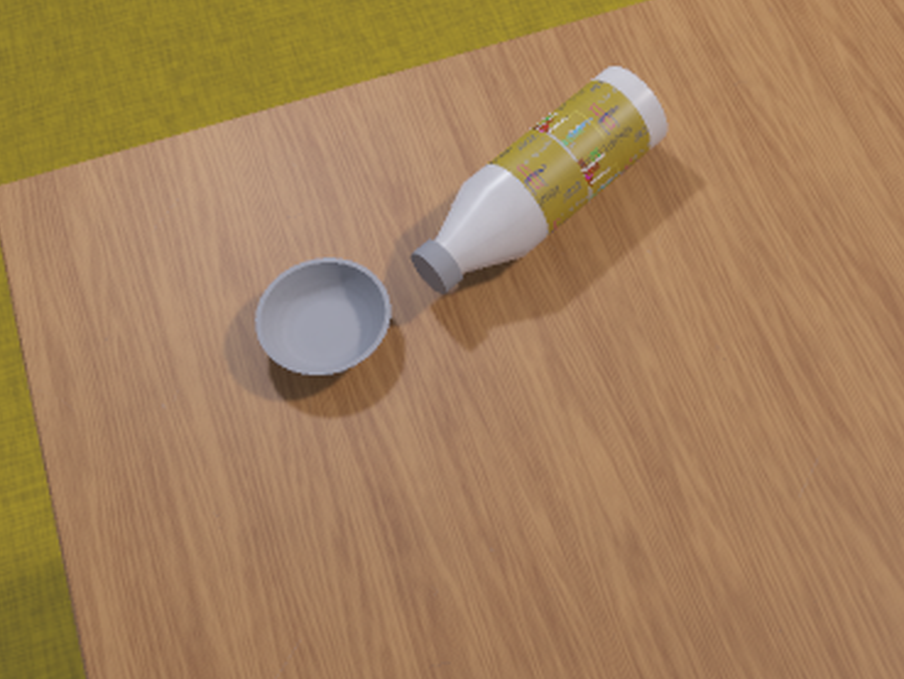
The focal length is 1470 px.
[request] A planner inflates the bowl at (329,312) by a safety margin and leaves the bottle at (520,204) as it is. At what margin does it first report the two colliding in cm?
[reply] 2.1 cm
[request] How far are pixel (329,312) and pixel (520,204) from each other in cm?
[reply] 13.0 cm
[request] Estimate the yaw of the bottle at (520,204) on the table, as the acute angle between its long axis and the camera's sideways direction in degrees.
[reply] 43°
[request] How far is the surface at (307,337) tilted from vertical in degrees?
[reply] 89°
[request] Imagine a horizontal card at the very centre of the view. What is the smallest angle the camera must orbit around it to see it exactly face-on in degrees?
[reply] 29°
